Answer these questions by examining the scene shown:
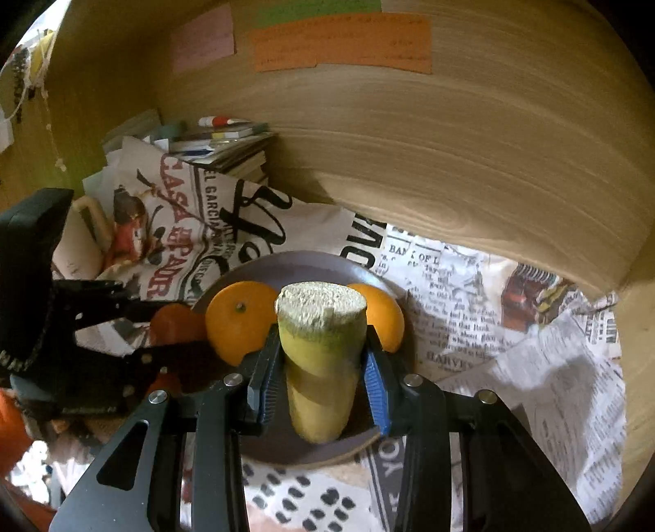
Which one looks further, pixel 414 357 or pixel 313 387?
pixel 414 357

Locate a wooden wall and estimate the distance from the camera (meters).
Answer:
(409,155), 0.231 meters

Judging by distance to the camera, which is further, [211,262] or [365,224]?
[365,224]

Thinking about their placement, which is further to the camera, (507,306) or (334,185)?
(334,185)

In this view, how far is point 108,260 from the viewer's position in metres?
0.300

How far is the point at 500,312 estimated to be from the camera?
0.220m

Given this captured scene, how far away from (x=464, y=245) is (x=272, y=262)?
21.8 cm

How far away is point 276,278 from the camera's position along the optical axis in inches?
9.70

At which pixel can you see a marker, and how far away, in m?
(217,121), 0.286 m

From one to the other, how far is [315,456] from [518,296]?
0.270 meters

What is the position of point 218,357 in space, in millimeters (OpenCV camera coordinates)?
(-81, 69, 180)

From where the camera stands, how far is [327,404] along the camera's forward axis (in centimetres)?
10.6

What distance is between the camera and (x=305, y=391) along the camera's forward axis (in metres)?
0.102

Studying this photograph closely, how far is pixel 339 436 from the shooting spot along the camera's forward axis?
138 millimetres

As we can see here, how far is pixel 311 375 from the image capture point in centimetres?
9.5

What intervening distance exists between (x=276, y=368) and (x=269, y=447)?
95 millimetres

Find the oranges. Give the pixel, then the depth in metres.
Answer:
(239, 318), 0.160 metres

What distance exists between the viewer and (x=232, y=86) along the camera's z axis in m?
0.258

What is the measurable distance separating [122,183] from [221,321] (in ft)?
0.905

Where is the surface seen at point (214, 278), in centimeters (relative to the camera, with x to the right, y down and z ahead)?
(-11.6, 0.8, 25.9)
